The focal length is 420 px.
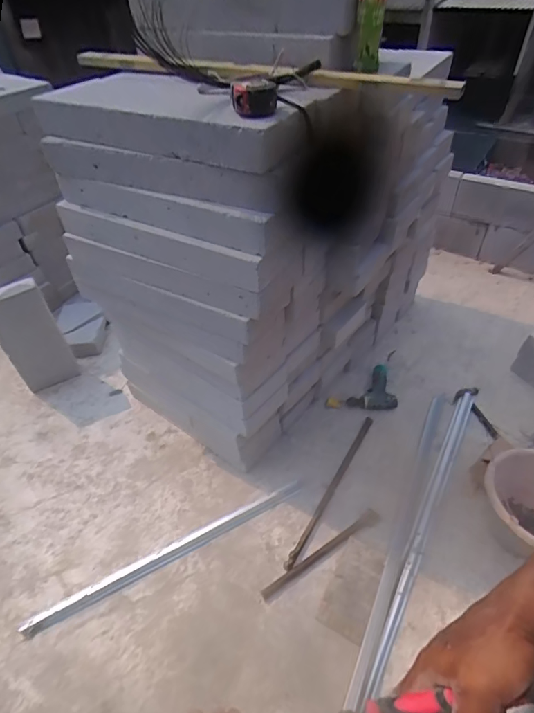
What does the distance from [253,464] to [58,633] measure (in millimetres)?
700

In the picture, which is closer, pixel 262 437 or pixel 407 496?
pixel 407 496

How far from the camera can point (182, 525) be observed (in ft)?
4.32

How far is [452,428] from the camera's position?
4.940 feet

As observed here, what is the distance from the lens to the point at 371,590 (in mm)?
1141

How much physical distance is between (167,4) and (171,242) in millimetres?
692

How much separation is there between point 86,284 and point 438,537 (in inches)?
50.02

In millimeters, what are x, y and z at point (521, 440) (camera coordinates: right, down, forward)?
(874, 289, 1438)

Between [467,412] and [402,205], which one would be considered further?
[467,412]

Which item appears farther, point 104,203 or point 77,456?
point 77,456

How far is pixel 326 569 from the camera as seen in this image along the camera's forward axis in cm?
117.9

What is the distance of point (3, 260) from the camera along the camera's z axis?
1.96 m

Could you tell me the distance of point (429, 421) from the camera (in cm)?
155.8

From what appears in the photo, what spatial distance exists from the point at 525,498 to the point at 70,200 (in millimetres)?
1472

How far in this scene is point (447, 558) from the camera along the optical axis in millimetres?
1195

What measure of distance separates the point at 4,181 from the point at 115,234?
1213 millimetres

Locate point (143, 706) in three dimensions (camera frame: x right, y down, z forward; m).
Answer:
(-0.291, 0.825, 0.987)

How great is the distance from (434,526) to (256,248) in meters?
0.98

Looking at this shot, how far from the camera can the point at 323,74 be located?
88.1 cm

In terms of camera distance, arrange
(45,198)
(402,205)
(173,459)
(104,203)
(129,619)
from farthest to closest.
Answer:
(45,198)
(173,459)
(402,205)
(129,619)
(104,203)

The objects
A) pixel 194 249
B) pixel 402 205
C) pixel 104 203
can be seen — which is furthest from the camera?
pixel 402 205

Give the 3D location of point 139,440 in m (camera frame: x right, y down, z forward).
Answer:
(-0.464, 0.306, 1.523)

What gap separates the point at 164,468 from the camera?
57.53 inches
